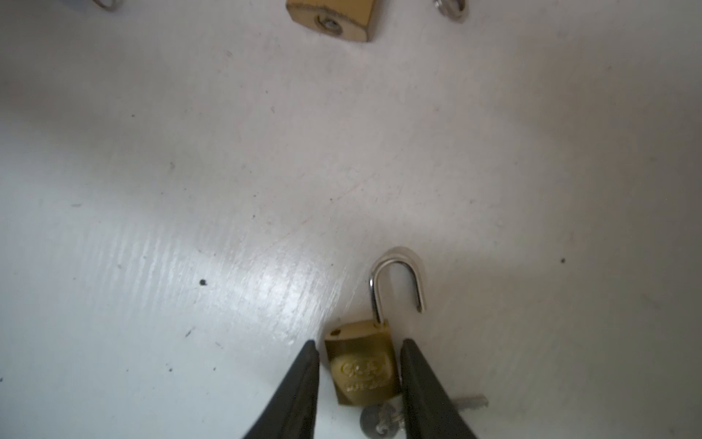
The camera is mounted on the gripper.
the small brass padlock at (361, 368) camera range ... 8.6 centimetres
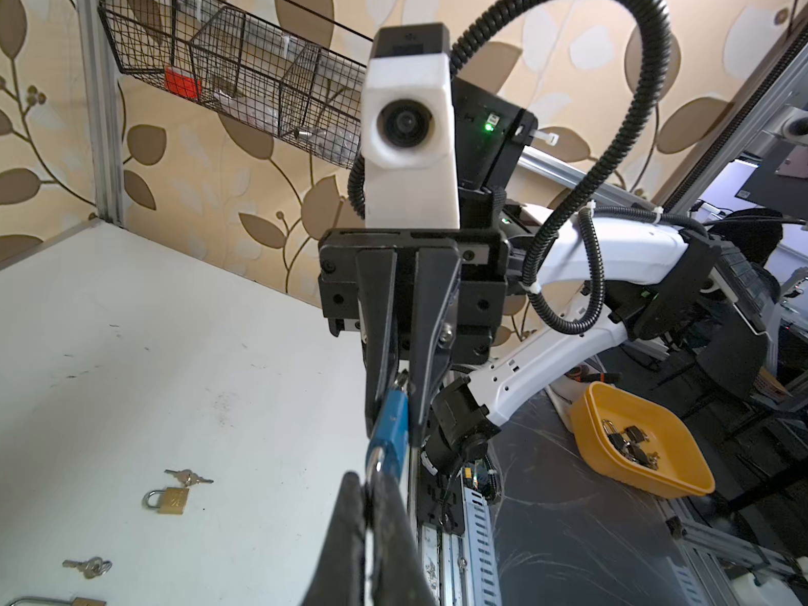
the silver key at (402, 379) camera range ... 12.8 centimetres
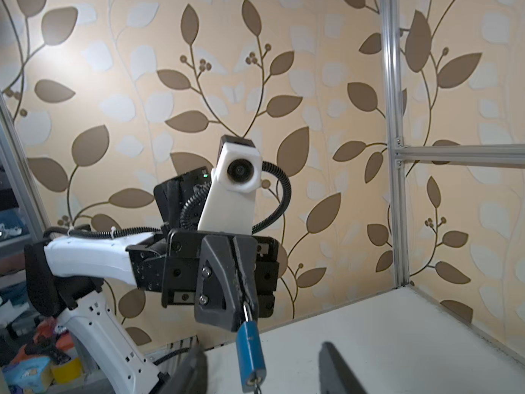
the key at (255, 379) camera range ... 12.9 centimetres
